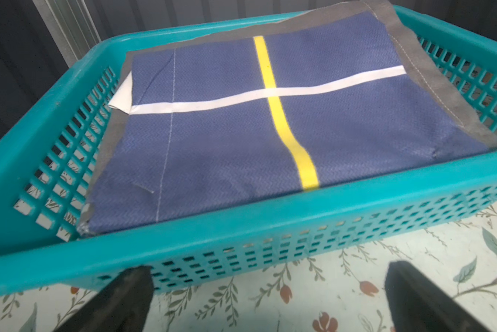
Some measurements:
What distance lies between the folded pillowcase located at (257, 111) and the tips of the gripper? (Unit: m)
0.102 m
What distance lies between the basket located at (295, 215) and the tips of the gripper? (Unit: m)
0.023 m
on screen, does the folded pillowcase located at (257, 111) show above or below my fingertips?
above
